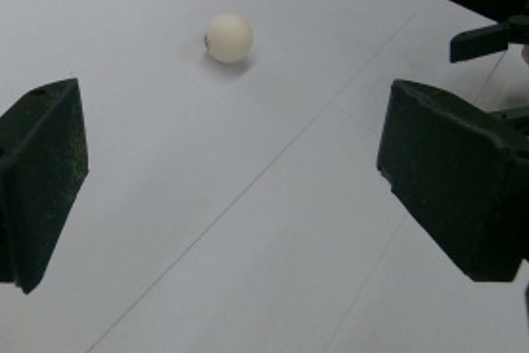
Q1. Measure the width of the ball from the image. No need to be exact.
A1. 4 centimetres

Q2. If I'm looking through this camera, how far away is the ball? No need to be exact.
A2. 33 centimetres

